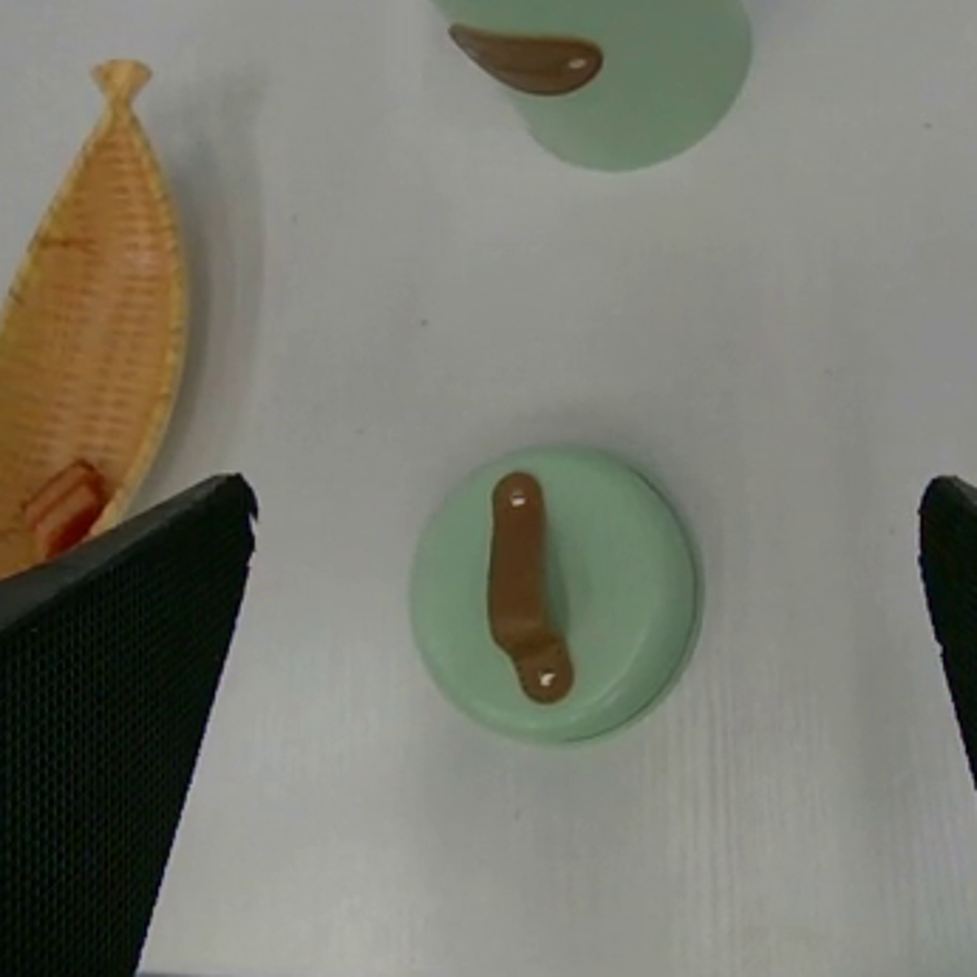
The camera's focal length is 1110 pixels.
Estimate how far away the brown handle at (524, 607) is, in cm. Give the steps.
Actual size ≈ 8.1 cm
Opposite edges: (502, 478), (541, 704)
Apparent size = √((541 - 502)² + (704 - 478)²) = 229 px
Depth = focal length · actual size / apparent size = 1110 · 8.1 / 229 = 39.3 cm
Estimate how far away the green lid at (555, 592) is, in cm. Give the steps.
Actual size ≈ 10.2 cm
Opposite edges: (555, 448), (555, 740)
Apparent size = 740 - 448 = 292 px
Depth = focal length · actual size / apparent size = 1110 · 10.2 / 292 = 38.8 cm
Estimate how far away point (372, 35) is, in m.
0.526
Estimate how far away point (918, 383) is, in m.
0.399
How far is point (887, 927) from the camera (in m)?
0.351
